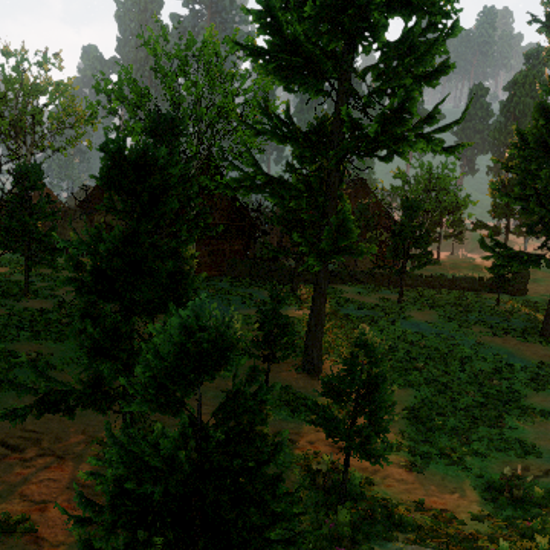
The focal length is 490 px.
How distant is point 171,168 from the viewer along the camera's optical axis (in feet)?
26.2

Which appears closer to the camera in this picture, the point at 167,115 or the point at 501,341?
the point at 167,115

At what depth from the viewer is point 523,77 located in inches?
3071

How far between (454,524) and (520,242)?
73417 mm

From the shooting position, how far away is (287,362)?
19.5 metres

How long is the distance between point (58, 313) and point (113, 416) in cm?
888

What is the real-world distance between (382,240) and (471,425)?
32.4m

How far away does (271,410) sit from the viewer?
14894 mm

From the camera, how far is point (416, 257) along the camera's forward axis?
2879 cm

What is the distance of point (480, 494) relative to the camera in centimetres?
1177

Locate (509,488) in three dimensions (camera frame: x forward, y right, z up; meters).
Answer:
(11.67, 5.38, -4.98)

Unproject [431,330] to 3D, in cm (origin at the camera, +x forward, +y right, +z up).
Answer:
(2499, 764, -284)

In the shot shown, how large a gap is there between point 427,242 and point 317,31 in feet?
53.4

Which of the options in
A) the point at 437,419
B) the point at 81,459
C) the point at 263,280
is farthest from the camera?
the point at 263,280

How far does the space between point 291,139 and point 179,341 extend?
52.2ft

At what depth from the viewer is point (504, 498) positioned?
1132 centimetres

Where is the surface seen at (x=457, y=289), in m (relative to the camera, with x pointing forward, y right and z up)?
(38.08, 13.49, -1.20)

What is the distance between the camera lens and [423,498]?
11.0m

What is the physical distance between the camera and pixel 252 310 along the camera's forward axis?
24.4m

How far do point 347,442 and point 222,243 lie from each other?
81.7 ft

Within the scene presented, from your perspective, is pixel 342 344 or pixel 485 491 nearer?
pixel 485 491

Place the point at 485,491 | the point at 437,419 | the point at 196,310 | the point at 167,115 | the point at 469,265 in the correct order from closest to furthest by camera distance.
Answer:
the point at 196,310 → the point at 485,491 → the point at 437,419 → the point at 167,115 → the point at 469,265

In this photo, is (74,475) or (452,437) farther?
(452,437)
